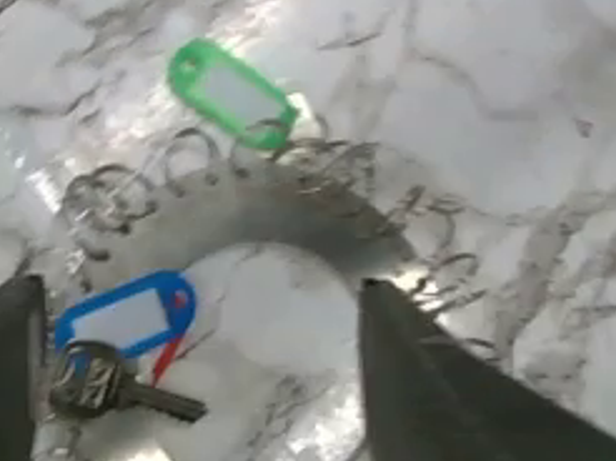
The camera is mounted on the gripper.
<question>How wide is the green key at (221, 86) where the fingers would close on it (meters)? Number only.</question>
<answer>0.023</answer>
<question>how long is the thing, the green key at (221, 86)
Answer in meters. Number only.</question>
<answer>0.048</answer>
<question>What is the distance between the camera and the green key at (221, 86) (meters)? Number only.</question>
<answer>0.343</answer>
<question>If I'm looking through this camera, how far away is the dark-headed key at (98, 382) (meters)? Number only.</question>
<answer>0.302</answer>
